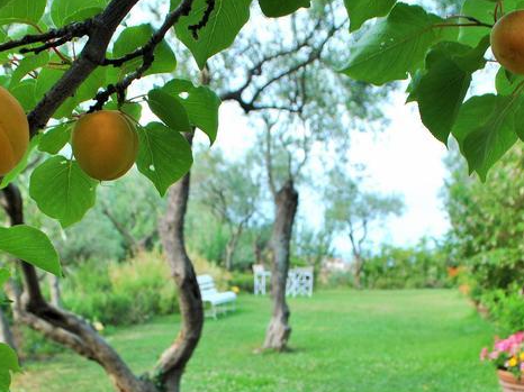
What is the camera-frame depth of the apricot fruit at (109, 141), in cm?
76.3
